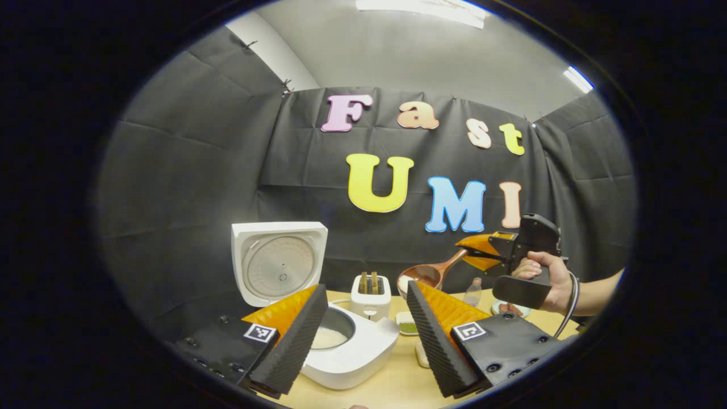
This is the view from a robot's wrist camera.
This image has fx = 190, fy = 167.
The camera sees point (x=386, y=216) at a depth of 94.4 cm.
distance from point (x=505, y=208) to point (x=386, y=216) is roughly 74.6 cm
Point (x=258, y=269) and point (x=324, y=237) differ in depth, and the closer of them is point (x=258, y=269).
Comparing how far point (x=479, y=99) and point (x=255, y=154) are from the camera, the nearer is point (x=255, y=154).
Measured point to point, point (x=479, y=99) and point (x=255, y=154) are 267.8 cm apart.
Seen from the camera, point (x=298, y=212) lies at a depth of 95.4 cm.
